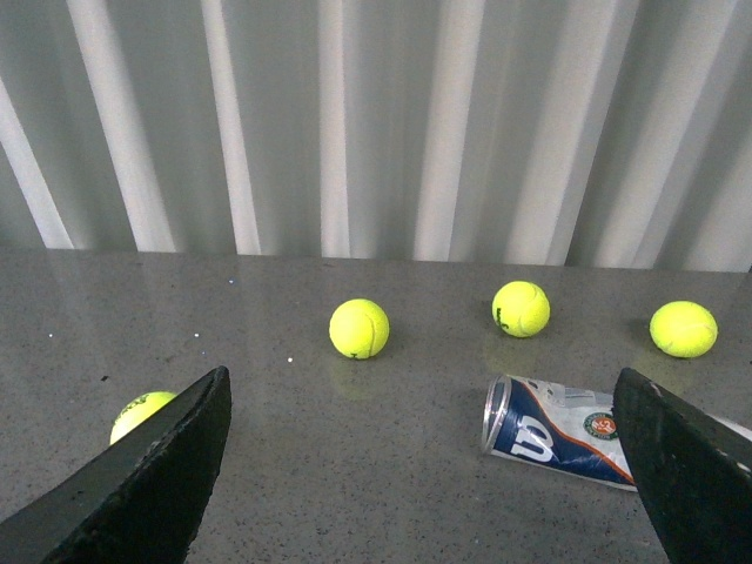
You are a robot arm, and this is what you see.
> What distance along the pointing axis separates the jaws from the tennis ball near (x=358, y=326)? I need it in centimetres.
That'd be 34.0 centimetres.
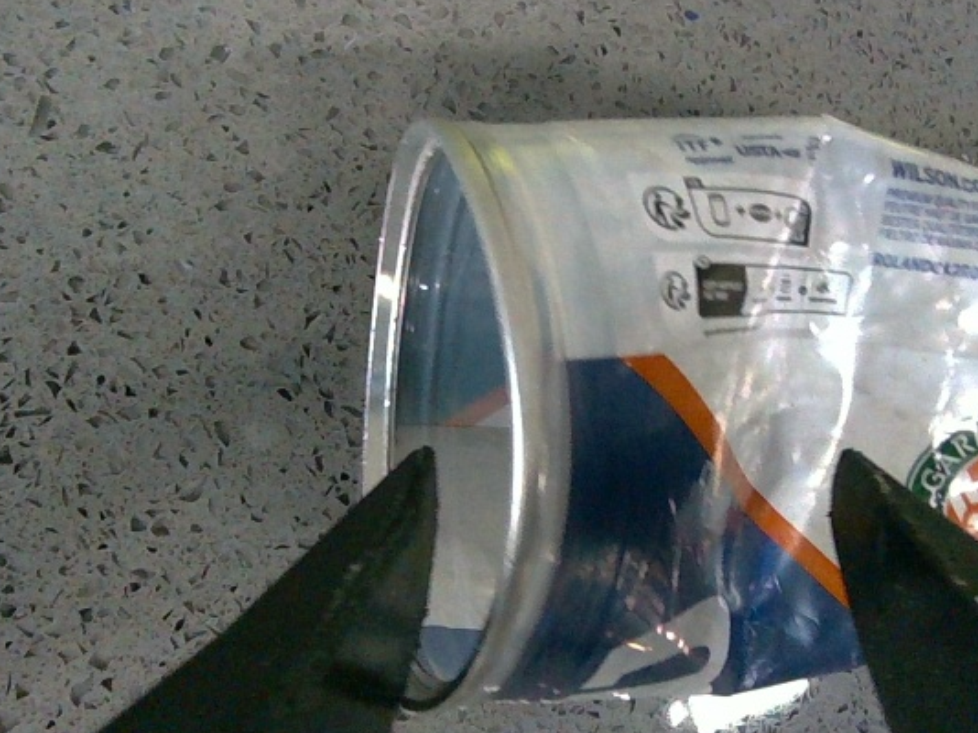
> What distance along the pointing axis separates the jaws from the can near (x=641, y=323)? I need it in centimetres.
That'd be 0.5 centimetres.
